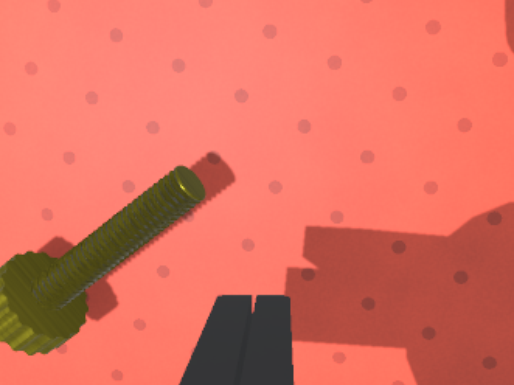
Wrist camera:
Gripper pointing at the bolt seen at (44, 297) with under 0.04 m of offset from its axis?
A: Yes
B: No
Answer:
B
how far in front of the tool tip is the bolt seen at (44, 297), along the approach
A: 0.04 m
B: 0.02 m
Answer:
B
